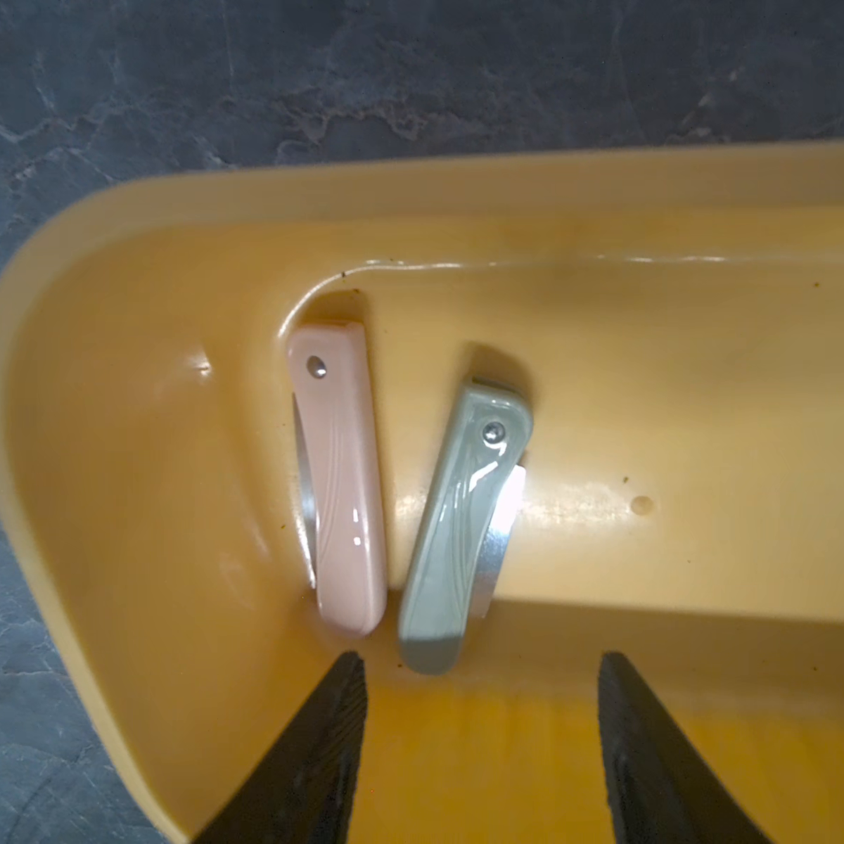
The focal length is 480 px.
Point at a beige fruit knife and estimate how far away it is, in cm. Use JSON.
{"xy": [326, 349], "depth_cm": 12.8}
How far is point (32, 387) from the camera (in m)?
0.082
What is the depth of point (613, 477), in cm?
13.8
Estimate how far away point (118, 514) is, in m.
0.102
